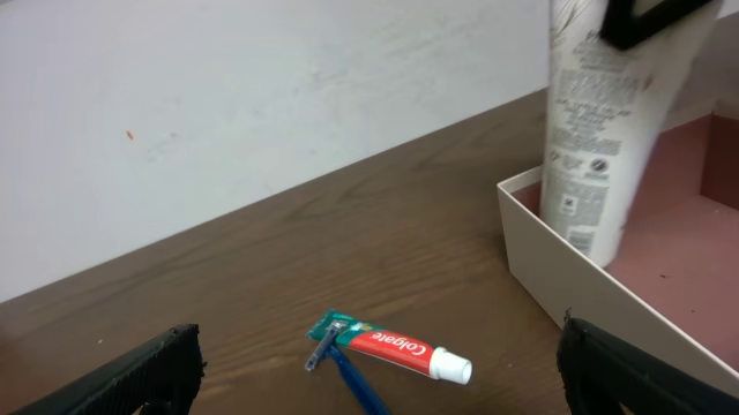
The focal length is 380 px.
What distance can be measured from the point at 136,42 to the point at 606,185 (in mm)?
566

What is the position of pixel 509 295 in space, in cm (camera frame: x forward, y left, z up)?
(30.8, -11.3, -7.2)

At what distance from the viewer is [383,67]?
1.899ft

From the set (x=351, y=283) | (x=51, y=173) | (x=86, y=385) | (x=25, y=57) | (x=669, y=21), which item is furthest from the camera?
(x=51, y=173)

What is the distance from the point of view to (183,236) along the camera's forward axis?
23.36 inches

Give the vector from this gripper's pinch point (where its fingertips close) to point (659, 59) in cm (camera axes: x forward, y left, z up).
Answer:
(7.5, -13.3, 10.2)

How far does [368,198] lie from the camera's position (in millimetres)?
514

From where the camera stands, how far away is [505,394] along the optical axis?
24.3 centimetres

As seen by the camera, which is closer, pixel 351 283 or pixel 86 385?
pixel 86 385

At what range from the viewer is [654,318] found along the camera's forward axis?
160 millimetres

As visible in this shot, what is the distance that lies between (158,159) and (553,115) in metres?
0.55

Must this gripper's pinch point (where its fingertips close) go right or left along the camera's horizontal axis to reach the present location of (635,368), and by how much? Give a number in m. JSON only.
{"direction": "right", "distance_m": 0.049}

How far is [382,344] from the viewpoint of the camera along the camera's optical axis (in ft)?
0.92

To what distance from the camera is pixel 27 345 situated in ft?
1.52

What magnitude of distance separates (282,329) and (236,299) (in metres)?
0.09

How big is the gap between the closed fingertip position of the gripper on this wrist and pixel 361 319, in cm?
24.8

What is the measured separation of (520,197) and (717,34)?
647 millimetres

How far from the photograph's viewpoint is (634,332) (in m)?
0.18

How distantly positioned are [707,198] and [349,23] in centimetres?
47.0

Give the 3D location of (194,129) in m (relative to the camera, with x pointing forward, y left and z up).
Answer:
(0.554, 0.264, 0.117)

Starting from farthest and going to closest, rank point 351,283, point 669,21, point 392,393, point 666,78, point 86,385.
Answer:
1. point 351,283
2. point 392,393
3. point 666,78
4. point 669,21
5. point 86,385

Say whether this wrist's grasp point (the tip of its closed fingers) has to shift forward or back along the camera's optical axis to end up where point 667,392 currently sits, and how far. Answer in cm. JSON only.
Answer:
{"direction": "back", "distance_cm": 3.5}

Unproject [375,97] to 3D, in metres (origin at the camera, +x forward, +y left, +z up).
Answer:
(0.597, -0.006, 0.177)

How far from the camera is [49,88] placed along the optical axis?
1.612ft

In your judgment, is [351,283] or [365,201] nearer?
[351,283]

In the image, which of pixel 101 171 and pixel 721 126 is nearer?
pixel 721 126

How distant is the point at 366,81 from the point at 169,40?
27.8cm
